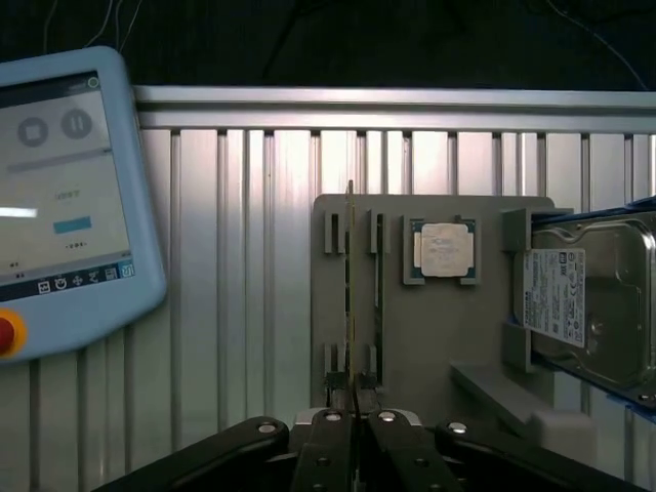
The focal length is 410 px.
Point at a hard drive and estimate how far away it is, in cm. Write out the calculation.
Position in the image: (596, 261)
Opposite edges: (584, 216), (584, 379)
Span in pixels = 379 - 216 = 163 px
True span: about 10.2 cm
Depth = focal length * true span / span in pixels = 410 * 10.2 / 163 = 25.7 cm
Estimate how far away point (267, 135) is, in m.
0.35
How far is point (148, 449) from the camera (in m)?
0.34
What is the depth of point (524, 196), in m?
0.35
